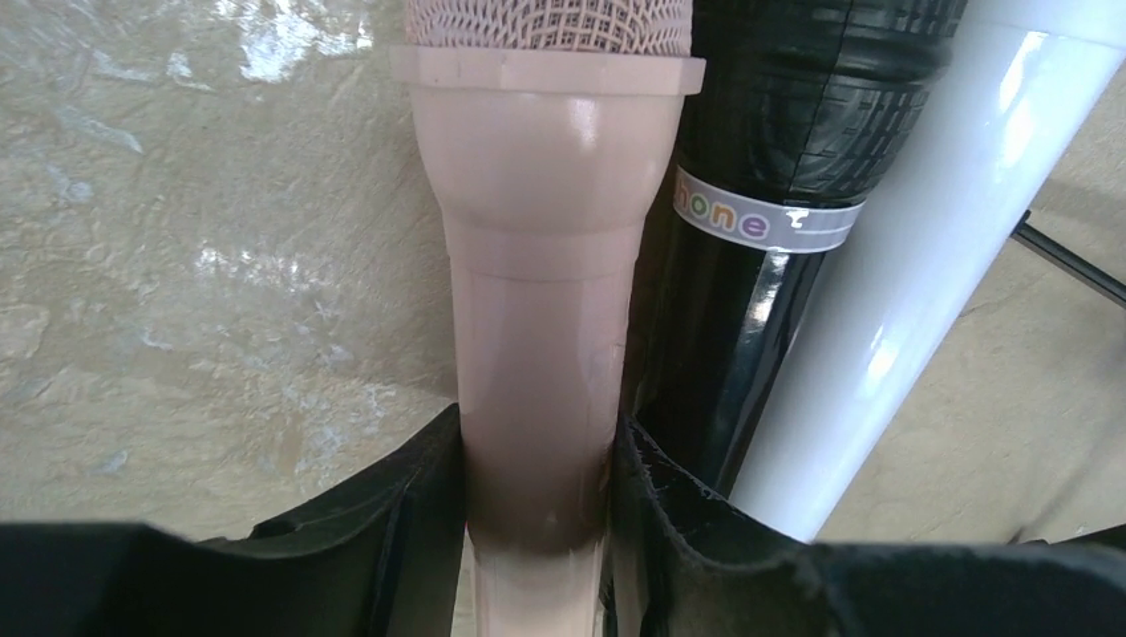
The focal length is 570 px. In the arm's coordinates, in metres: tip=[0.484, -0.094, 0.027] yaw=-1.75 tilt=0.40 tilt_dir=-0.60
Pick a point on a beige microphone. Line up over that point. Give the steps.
Beige microphone: pixel (549, 80)
Going straight down, the gripper lands at: (541, 417)
Gap right in the image ≈ -0.003 m
Gap up in the image ≈ 0.084 m
Image right, in the arm's axes = (cos(yaw), sin(yaw)) = (cos(-1.75), sin(-1.75)) = (-0.178, -0.984)
Image up, in the arm's axes = (-sin(yaw), cos(yaw)) = (0.984, -0.178)
Move = gap right × image right + gap up × image up = -0.003 × (-0.178, -0.984) + 0.084 × (0.984, -0.178) = (0.083, -0.012) m
New position = tip + move = (0.484, -0.094) + (0.083, -0.012) = (0.567, -0.106) m
Length of the move = √(0.083² + (-0.012)²) = 0.084 m
Lined up to begin with (within 0.02 m)? 0.084 ≥ 0.02, so no
